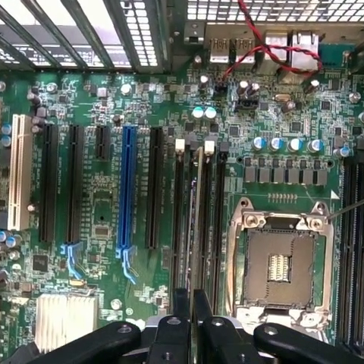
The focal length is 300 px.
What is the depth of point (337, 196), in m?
0.220
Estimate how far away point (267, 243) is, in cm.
22.2
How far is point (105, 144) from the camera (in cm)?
22.5
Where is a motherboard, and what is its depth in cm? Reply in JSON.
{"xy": [104, 205], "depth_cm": 23.1}
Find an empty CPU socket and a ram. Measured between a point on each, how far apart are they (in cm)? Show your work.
Empty CPU socket: pixel (280, 265), depth ~ 22.2 cm
Ram: pixel (192, 220), depth ~ 22.3 cm
Offset in the image plane ~ 7.4 cm
Depth offset = 22.3 - 22.2 = 0.1 cm
Distance = sqrt(offset in the image plane**2 + depth offset**2) = sqrt(7.4**2 + 0.1**2) = 7.4 cm
